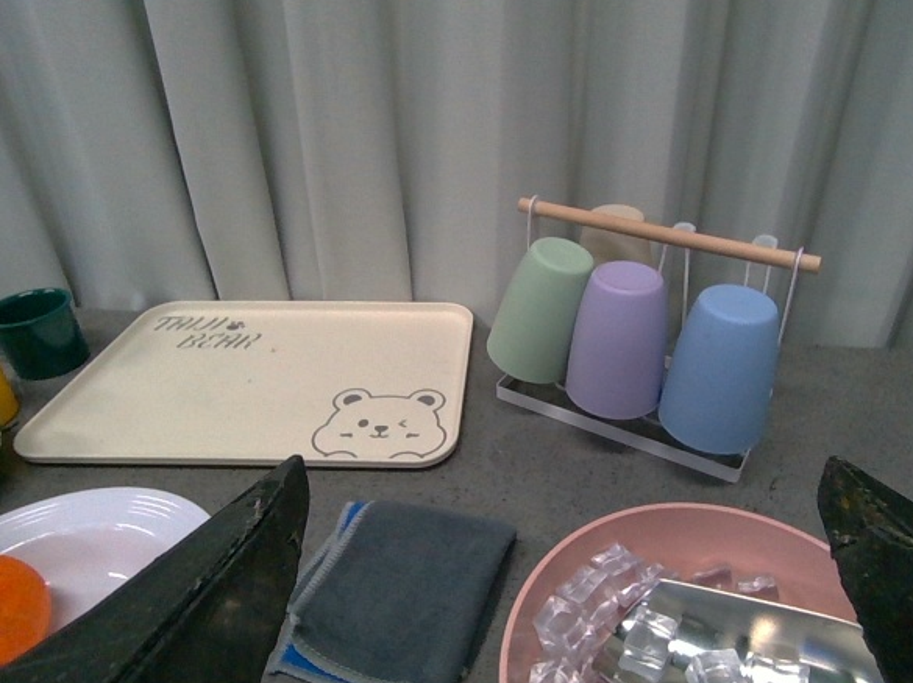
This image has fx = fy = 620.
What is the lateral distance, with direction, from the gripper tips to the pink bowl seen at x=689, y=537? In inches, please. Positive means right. 3.8
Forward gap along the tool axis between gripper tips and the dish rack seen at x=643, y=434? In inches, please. 13.3
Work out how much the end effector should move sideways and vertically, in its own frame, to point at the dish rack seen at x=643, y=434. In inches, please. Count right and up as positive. (4.4, -10.5)
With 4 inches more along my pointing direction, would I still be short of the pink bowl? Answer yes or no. Yes.
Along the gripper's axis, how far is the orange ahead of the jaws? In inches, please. 6.3
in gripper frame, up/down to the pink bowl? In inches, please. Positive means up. -8.0
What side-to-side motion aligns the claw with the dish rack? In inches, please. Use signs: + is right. 4.4
